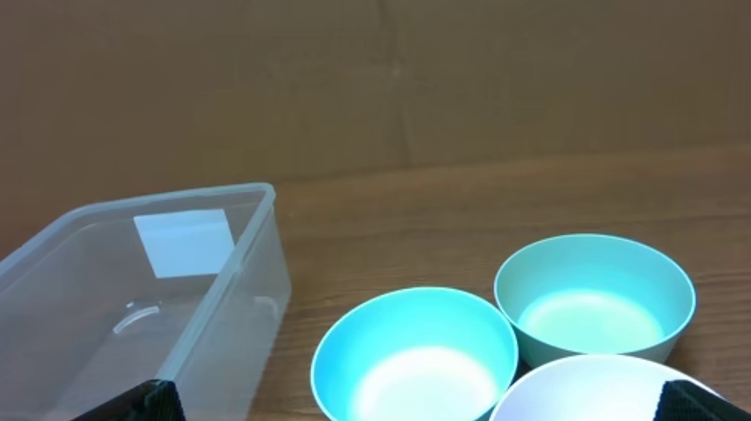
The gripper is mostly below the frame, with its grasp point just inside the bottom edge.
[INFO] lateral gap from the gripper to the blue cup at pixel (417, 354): Right 3 mm.
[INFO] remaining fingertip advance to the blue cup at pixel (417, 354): 203 mm.
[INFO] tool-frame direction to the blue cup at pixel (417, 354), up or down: Down.
